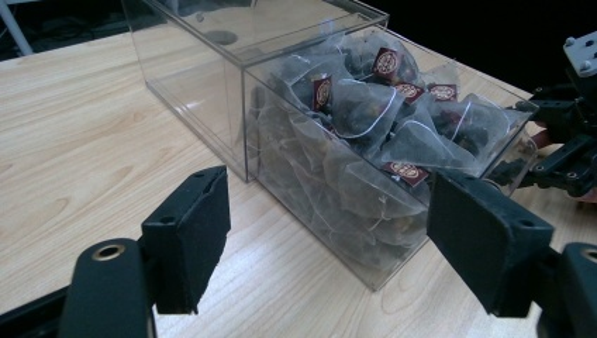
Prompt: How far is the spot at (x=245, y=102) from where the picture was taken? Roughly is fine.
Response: 20 centimeters or so.

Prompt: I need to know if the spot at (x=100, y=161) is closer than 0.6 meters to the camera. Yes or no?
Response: yes

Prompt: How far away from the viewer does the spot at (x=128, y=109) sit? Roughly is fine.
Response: It's roughly 31 centimeters from the lens.

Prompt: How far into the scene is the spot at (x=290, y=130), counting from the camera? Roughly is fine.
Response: The depth is 20 centimeters.

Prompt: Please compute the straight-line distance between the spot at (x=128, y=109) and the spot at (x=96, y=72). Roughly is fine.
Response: I'd say 8 centimeters.

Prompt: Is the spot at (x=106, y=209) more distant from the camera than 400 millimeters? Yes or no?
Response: no

